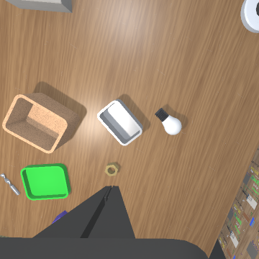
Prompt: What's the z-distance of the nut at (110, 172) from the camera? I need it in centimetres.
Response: 50.9 cm

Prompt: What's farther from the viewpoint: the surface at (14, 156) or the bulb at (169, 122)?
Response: the surface at (14, 156)

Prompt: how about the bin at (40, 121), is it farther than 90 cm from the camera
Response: no

